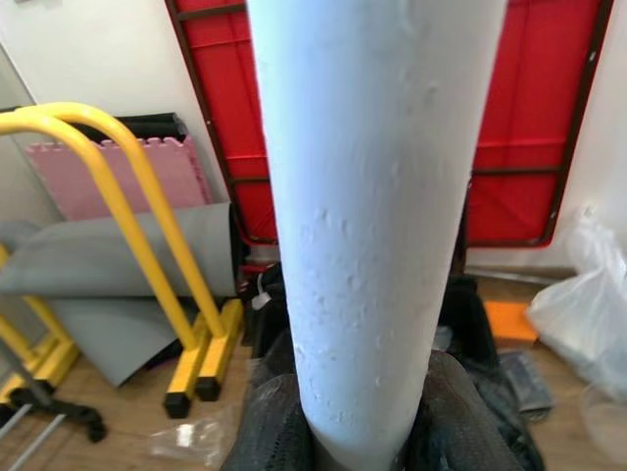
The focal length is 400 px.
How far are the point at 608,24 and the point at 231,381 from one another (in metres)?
1.08

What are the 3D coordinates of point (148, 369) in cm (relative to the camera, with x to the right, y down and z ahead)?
(-45.2, 37.5, 107.7)

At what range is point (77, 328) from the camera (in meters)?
0.98

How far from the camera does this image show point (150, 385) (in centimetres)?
103.4

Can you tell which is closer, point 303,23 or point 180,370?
point 303,23

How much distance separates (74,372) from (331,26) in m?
1.35

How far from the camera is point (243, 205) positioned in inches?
42.04

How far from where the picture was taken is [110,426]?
0.96 metres

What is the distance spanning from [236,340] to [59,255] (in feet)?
1.61

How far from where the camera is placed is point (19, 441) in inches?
37.72

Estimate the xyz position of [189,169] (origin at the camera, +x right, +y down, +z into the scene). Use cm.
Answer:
(-32.8, -16.4, 104.3)

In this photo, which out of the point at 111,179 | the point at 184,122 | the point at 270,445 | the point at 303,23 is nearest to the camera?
the point at 303,23

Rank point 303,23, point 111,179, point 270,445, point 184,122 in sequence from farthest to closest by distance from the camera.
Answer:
point 184,122 > point 111,179 > point 270,445 > point 303,23

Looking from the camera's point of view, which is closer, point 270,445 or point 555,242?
point 270,445

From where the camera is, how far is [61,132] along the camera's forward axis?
0.72 meters

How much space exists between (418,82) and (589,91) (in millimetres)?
886

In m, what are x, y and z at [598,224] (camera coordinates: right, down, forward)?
(0.620, -0.016, 0.860)

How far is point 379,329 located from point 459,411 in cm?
2.1

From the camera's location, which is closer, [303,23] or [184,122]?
[303,23]

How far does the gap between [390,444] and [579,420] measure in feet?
3.10

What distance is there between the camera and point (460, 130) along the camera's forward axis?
1.73 inches

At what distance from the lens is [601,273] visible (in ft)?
2.70

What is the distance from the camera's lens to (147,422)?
948 mm
